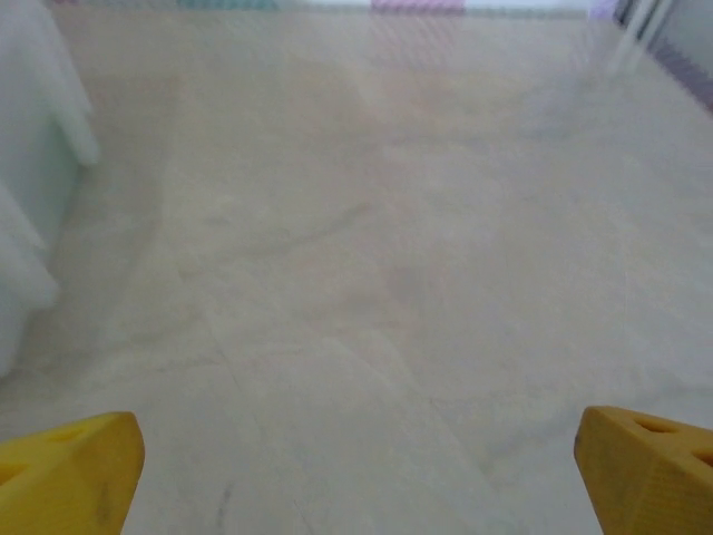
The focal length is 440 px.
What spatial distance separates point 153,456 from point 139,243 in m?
0.097

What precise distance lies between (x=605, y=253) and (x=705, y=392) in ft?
0.231

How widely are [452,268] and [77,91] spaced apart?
0.185 m

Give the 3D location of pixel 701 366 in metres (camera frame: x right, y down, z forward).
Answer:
(0.138, 0.038, 0.170)

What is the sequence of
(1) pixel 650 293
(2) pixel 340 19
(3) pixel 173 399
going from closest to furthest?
(3) pixel 173 399 < (1) pixel 650 293 < (2) pixel 340 19

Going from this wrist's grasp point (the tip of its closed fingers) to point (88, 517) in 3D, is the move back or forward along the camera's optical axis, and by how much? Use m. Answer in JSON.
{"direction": "back", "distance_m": 0.017}

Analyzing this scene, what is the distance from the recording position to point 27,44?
15.9 centimetres

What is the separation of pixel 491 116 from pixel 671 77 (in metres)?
0.164

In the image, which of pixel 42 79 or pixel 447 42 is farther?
pixel 447 42

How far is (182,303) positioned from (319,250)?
6.3 centimetres

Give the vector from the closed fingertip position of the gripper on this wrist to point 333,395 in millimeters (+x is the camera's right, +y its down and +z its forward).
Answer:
(-8, 10, 64)

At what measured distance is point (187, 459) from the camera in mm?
140

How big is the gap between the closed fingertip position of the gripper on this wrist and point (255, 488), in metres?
0.063

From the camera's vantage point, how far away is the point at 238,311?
0.177 m

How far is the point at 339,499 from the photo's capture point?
135 millimetres

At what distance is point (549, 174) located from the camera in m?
0.243

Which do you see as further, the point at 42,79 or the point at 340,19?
the point at 340,19

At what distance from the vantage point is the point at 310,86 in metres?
0.292

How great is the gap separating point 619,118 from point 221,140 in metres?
0.254

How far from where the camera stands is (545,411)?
0.156m

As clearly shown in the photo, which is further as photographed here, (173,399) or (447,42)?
(447,42)

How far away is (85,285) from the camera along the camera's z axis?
181 millimetres

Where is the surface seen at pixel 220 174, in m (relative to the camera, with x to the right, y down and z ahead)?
(-0.069, -0.050, 0.230)

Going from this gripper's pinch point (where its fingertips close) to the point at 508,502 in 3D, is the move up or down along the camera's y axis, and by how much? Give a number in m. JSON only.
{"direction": "down", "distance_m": 0.038}

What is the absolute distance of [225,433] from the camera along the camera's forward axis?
14.6cm

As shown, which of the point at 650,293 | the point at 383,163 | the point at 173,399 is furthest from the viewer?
the point at 383,163

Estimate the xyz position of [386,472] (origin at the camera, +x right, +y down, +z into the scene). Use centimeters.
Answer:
(1.1, 6.5, 14.1)
